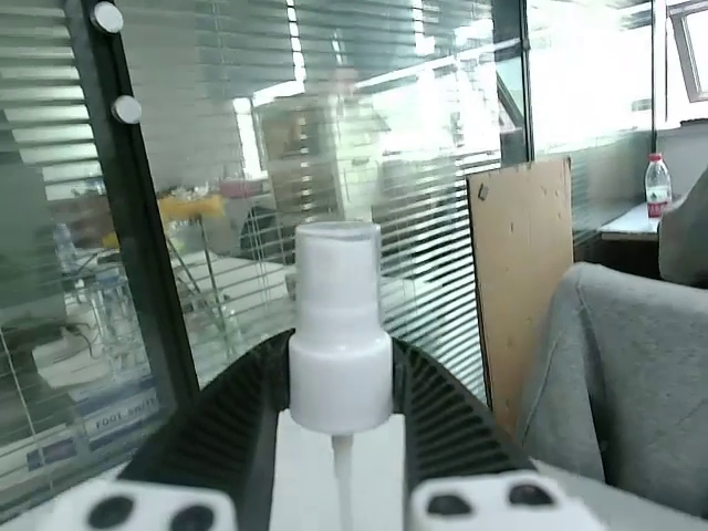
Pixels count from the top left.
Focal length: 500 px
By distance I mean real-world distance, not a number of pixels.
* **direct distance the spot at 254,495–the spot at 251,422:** 14 millimeters
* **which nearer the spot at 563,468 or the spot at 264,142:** the spot at 563,468
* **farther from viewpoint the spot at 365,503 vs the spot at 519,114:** the spot at 519,114
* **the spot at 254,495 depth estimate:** 83 millimeters
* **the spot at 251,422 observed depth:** 94 millimeters
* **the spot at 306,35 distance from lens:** 750 millimeters
